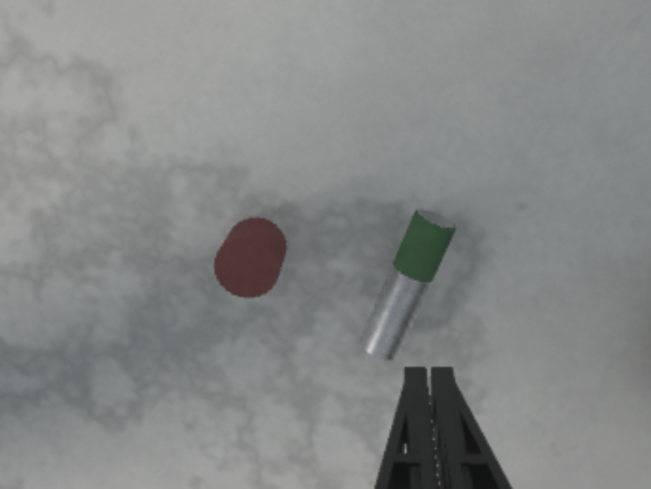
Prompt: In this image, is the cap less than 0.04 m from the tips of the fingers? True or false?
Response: false

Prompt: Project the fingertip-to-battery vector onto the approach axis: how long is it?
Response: 0.057 m

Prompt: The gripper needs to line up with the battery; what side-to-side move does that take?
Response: left 0.002 m

